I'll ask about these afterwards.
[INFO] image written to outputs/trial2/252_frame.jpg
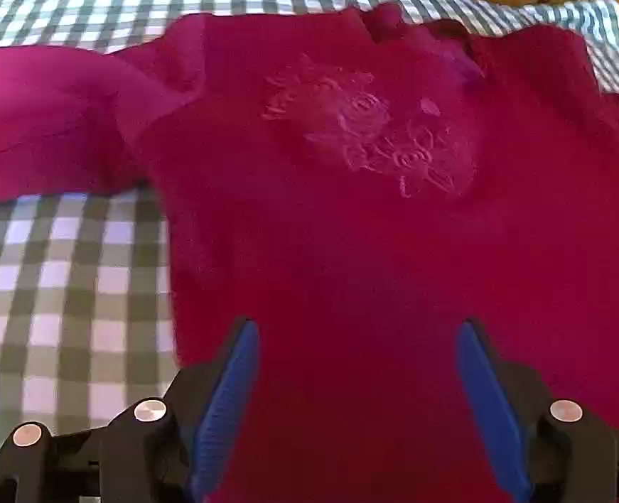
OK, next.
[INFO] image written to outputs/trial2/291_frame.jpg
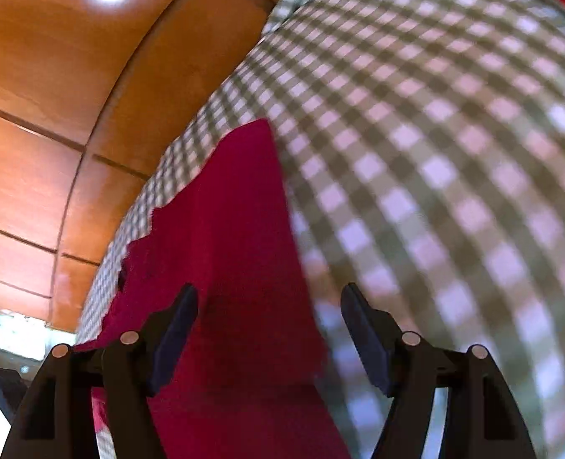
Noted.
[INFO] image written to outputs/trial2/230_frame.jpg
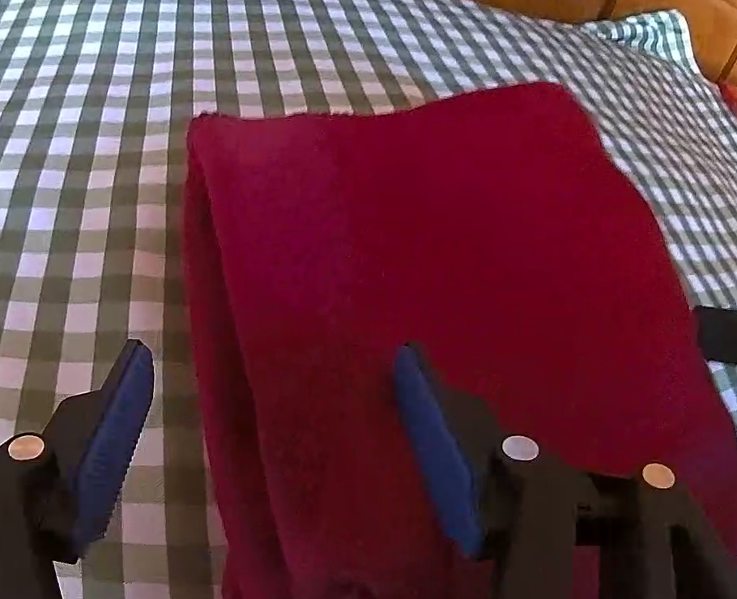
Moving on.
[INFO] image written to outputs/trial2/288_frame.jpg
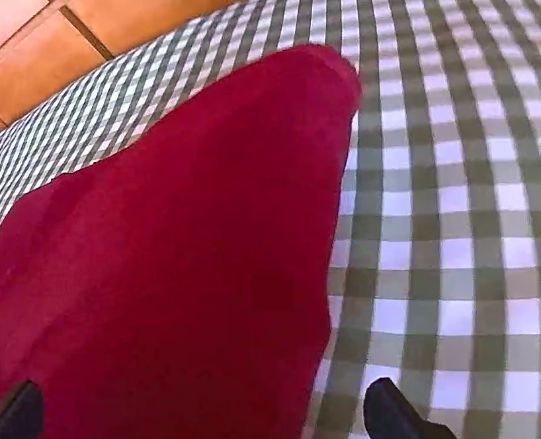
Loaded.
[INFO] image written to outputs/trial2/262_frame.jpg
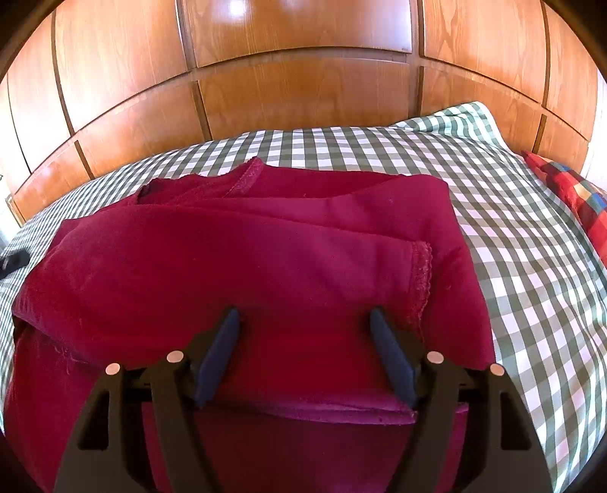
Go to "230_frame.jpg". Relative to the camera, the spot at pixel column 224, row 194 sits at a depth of 6.5 inches.
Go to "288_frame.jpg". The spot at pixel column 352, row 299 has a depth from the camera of 6.9 inches.
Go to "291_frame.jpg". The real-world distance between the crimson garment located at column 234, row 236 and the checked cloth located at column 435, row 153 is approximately 5.5 inches.
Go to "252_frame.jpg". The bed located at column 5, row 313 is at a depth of 6.1 inches.
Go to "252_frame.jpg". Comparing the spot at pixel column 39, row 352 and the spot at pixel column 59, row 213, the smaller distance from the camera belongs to the spot at pixel column 39, row 352.
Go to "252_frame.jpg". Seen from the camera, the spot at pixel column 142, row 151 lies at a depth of 8.2 inches.
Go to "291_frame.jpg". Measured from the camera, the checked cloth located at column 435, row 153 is 4.6 inches away.
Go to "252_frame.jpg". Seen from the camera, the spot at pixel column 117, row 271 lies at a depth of 7.2 inches.
